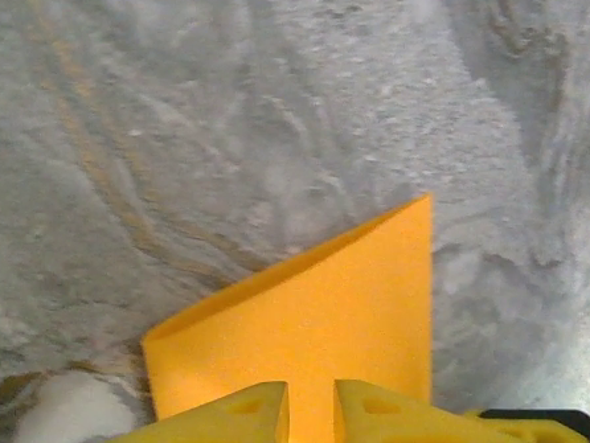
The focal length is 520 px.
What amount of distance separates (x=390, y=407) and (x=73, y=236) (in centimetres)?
5.9

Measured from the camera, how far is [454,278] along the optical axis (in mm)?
180

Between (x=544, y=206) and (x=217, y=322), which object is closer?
(x=217, y=322)

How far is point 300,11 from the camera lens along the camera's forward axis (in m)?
0.11

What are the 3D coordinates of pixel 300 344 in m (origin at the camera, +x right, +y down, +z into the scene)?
(0.002, 0.031, 0.132)

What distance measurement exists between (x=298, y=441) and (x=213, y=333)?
50 mm

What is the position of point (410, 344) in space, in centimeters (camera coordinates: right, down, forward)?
(3.8, 4.0, 16.9)

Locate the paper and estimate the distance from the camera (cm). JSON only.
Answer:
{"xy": [322, 307], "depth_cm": 13.4}

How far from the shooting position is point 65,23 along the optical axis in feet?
0.26

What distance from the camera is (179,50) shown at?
0.306 ft

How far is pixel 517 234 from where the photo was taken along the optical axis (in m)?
0.21

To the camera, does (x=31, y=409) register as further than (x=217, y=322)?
No

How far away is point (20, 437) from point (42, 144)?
5.0 cm

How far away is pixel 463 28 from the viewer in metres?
0.15

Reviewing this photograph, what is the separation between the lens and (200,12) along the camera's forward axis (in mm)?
94

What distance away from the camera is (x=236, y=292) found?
0.374ft

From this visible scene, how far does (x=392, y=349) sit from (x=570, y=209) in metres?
0.13

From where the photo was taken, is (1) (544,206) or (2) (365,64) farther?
(1) (544,206)
